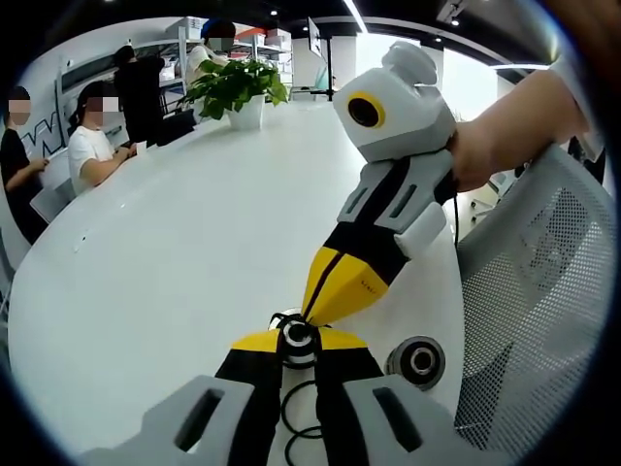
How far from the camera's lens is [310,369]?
0.392 ft

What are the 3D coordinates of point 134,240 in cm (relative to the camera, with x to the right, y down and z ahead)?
(-26.1, 0.4, 22.7)

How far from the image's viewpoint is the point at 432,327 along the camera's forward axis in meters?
0.136

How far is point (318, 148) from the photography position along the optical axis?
45.1 centimetres

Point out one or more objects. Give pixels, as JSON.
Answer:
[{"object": "grey mesh chair", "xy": [543, 291]}]

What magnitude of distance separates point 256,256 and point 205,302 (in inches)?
2.72

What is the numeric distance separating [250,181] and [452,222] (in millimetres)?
326

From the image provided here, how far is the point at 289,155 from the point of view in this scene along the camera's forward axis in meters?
0.413

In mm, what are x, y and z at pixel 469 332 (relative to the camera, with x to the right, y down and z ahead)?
(155, 92, 137)

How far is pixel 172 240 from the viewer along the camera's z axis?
225 mm

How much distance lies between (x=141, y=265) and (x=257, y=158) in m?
0.316

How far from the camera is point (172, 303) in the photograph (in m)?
0.158

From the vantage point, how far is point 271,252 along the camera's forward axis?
20.6cm

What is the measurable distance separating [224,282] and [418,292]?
17.9 cm

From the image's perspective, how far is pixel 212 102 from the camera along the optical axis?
0.546m

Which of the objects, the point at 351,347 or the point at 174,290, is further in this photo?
the point at 174,290

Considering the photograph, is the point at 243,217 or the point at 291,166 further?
the point at 291,166
